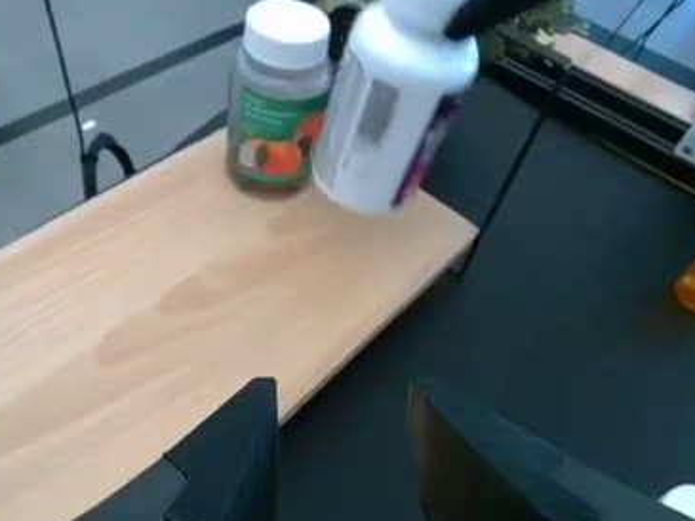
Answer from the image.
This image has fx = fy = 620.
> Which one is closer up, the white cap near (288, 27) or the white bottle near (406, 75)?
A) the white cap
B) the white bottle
B) the white bottle
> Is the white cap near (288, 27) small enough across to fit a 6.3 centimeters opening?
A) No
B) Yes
B) Yes
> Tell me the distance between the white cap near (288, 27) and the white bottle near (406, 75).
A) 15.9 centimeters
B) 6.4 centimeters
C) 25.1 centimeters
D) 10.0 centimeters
D) 10.0 centimeters
